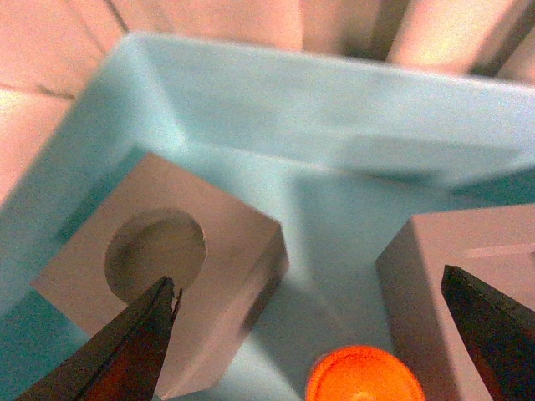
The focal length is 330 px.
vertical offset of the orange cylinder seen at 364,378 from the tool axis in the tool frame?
Shift 0.06 m down.

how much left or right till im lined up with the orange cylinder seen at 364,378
Maybe 0.03 m to the right.

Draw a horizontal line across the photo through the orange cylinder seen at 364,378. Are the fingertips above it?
Yes.

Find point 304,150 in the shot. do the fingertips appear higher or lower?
In the shot, the fingertips appear lower than point 304,150.

